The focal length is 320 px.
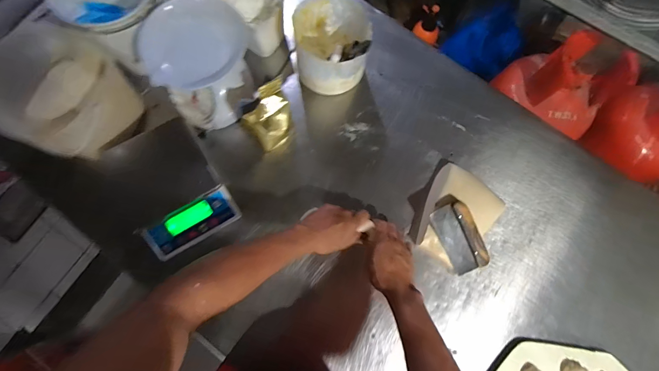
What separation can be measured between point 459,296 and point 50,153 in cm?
88.4

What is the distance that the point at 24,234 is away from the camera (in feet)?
4.71

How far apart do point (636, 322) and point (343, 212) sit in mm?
657

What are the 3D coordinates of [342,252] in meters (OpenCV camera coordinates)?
(0.029, 0.144, 0.687)

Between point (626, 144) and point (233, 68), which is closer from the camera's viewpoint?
point (233, 68)

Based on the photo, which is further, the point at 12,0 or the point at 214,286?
the point at 12,0

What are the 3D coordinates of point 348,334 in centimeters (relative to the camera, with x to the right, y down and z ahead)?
(3.9, 30.6, 65.4)

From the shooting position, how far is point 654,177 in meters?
1.06

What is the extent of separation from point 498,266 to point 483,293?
2.66 inches

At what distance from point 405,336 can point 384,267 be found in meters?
0.12

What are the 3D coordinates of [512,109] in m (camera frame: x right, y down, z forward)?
(0.433, -0.179, 0.751)

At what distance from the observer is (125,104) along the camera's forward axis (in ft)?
2.35

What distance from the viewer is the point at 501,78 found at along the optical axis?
1046 mm

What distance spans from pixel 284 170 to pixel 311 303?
0.987 feet

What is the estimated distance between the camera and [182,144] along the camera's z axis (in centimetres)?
63.7

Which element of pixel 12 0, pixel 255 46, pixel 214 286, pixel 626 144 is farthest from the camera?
pixel 12 0

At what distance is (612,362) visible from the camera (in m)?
0.63

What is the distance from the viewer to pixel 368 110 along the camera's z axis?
769 mm

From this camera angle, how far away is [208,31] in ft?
2.02

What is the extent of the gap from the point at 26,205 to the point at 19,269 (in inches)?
13.11

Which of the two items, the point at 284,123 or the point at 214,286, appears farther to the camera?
the point at 284,123

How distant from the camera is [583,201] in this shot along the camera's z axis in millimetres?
705

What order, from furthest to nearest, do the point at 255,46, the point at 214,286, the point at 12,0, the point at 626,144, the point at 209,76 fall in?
1. the point at 12,0
2. the point at 626,144
3. the point at 255,46
4. the point at 209,76
5. the point at 214,286
